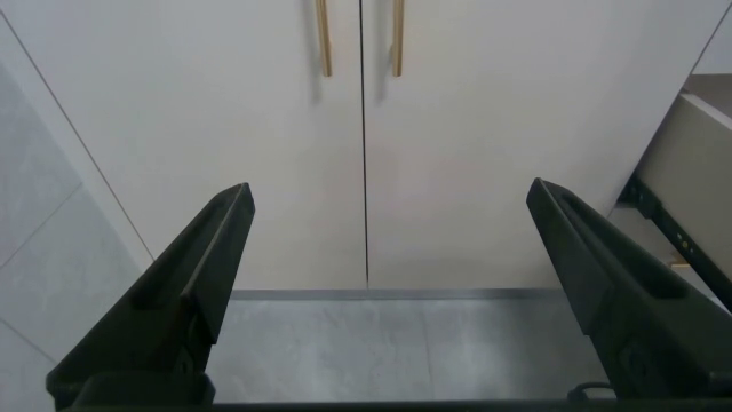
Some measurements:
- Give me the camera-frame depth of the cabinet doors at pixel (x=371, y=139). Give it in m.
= 0.489
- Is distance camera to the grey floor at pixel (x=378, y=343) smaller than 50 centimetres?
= No
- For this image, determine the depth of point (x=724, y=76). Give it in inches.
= 17.9
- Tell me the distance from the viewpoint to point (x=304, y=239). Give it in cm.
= 61.6
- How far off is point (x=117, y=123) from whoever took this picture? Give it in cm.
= 46.8
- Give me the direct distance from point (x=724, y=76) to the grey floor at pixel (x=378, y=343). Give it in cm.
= 66.2
